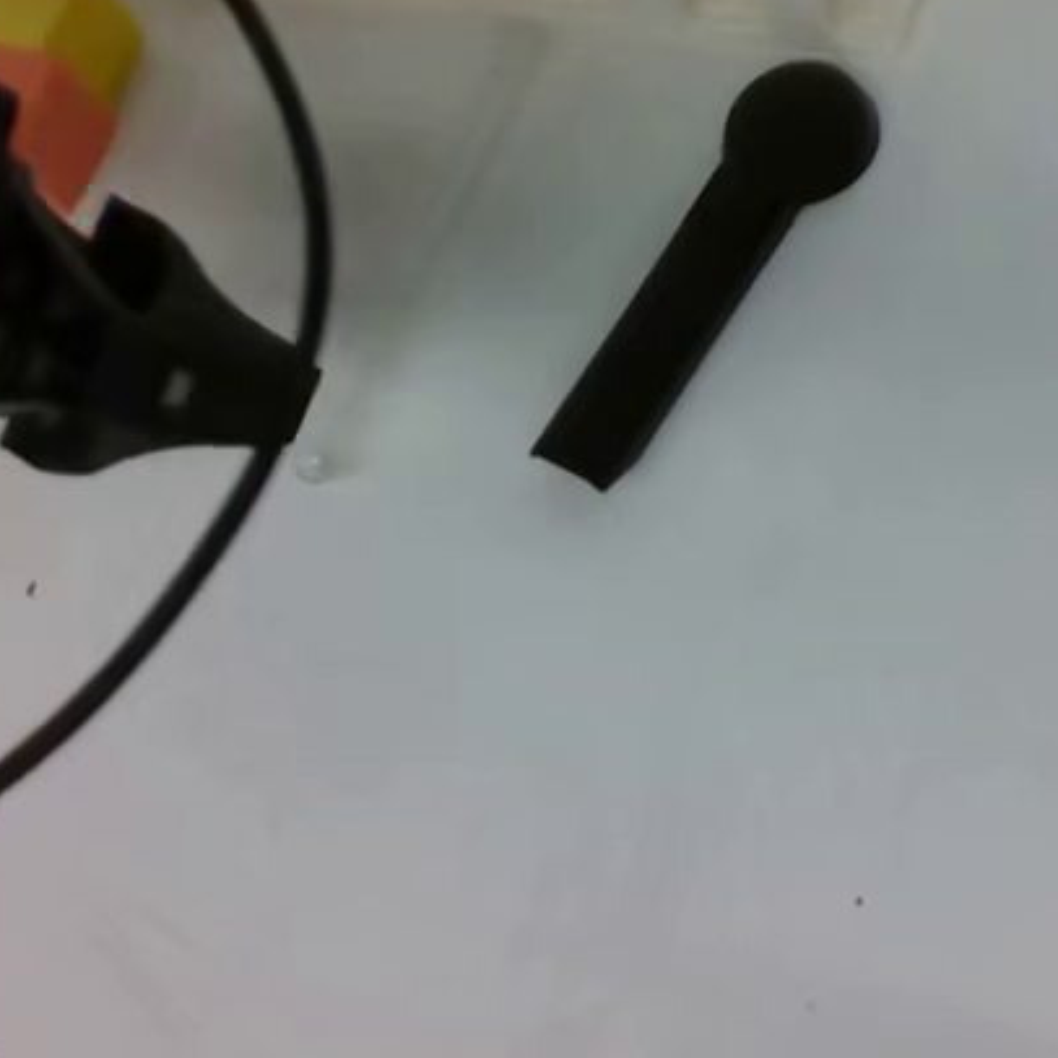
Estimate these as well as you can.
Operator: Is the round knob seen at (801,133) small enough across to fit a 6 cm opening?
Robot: Yes
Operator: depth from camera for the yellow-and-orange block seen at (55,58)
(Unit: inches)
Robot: About 18.2 in
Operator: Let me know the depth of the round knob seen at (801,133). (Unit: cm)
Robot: About 43.7 cm
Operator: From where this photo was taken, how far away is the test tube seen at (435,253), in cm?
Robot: About 46.4 cm
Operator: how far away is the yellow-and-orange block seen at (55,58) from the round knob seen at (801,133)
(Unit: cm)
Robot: About 21.7 cm
